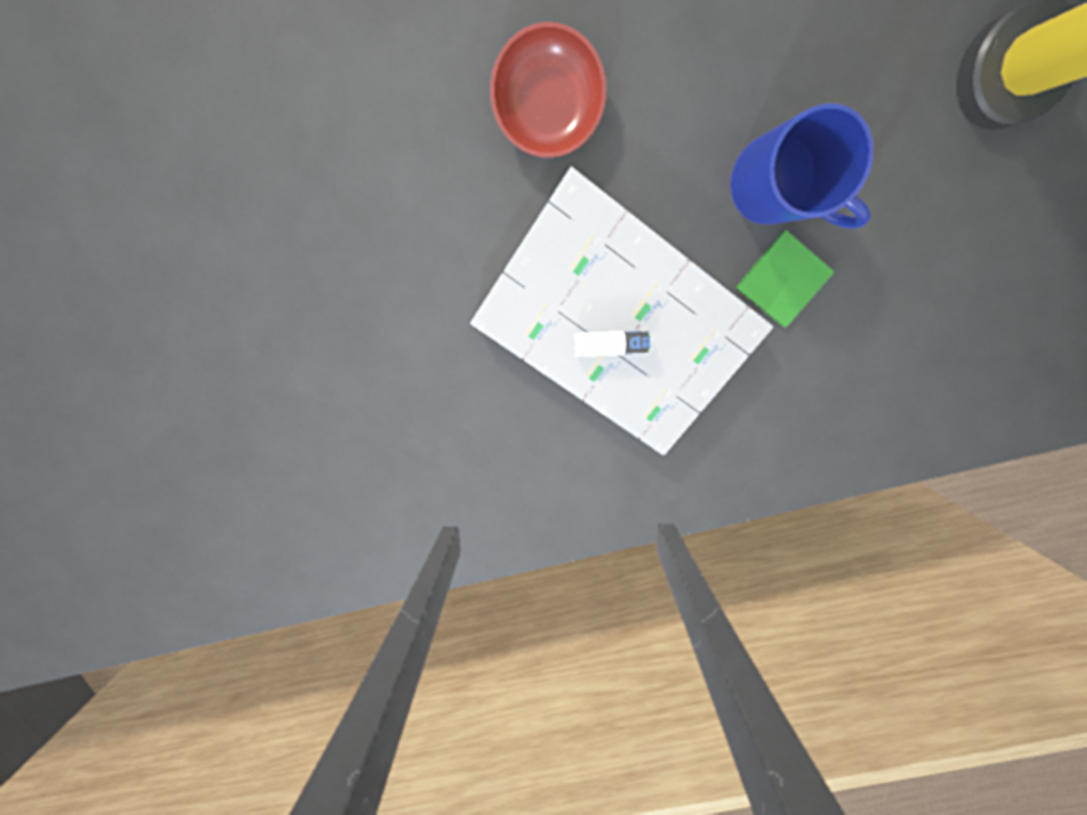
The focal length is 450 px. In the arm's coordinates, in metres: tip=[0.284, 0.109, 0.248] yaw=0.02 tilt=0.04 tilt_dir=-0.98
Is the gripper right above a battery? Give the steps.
Battery: at (612, 343)
Spot straight below the gripper: (548, 349)
Error right in the image ≈ 0.059 m
Error up in the image ≈ 0.007 m
Image right, in the arm's axes = (cos(yaw), sin(yaw)) = (cos(0.02), sin(0.02)) = (1.000, 0.020)
Image up, in the arm's axes = (-sin(yaw), cos(yaw)) = (-0.020, 1.000)
Move = error right * image right + error up * image up = 0.059 * (1.000, 0.020) + 0.007 * (-0.020, 1.000) = (0.059, 0.008) m
New position = tip + move = (0.284, 0.109) + (0.059, 0.008) = (0.343, 0.117) m
Distance to move = sqrt(0.059^2 + 0.008^2) = 0.060 m
Lined up (within 0.02 m)? 0.060 >= 0.02, so no
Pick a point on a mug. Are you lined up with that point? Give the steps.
Mug: at (807, 168)
Spot straight below the gripper: (548, 349)
Error right in the image ≈ 0.242 m
Error up in the image ≈ 0.156 m
Image right, in the arm's axes = (cos(yaw), sin(yaw)) = (cos(0.02), sin(0.02)) = (1.000, 0.020)
Image up, in the arm's axes = (-sin(yaw), cos(yaw)) = (-0.020, 1.000)
Move = error right * image right + error up * image up = 0.242 * (1.000, 0.020) + 0.156 * (-0.020, 1.000) = (0.239, 0.161) m
New position = tip + move = (0.284, 0.109) + (0.239, 0.161) = (0.523, 0.270) m
Distance to move = sqrt(0.239^2 + 0.161^2) = 0.288 m
Lined up (within 0.02 m)? 0.288 >= 0.02, so no
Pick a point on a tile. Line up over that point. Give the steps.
Tile: at (785, 279)
Spot straight below the gripper: (548, 349)
Error right in the image ≈ 0.234 m
Error up in the image ≈ 0.058 m
Image right, in the arm's axes = (cos(yaw), sin(yaw)) = (cos(0.02), sin(0.02)) = (1.000, 0.020)
Image up, in the arm's axes = (-sin(yaw), cos(yaw)) = (-0.020, 1.000)
Move = error right * image right + error up * image up = 0.234 * (1.000, 0.020) + 0.058 * (-0.020, 1.000) = (0.233, 0.063) m
New position = tip + move = (0.284, 0.109) + (0.233, 0.063) = (0.517, 0.172) m
Distance to move = sqrt(0.233^2 + 0.063^2) = 0.241 m
Lined up to begin with (within 0.02 m)? 0.241 >= 0.02, so no
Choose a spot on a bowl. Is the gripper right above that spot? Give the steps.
Bowl: at (547, 89)
Spot straight below the gripper: (548, 349)
Error right in the image ≈ 0.004 m
Error up in the image ≈ 0.225 m
Image right, in the arm's axes = (cos(yaw), sin(yaw)) = (cos(0.02), sin(0.02)) = (1.000, 0.020)
Image up, in the arm's axes = (-sin(yaw), cos(yaw)) = (-0.020, 1.000)
Move = error right * image right + error up * image up = 0.004 * (1.000, 0.020) + 0.225 * (-0.020, 1.000) = (-0.001, 0.225) m
New position = tip + move = (0.284, 0.109) + (-0.001, 0.225) = (0.283, 0.334) m
Distance to move = sqrt((-0.001)^2 + 0.225^2) = 0.225 m
Lined up (within 0.02 m)? 0.225 >= 0.02, so no
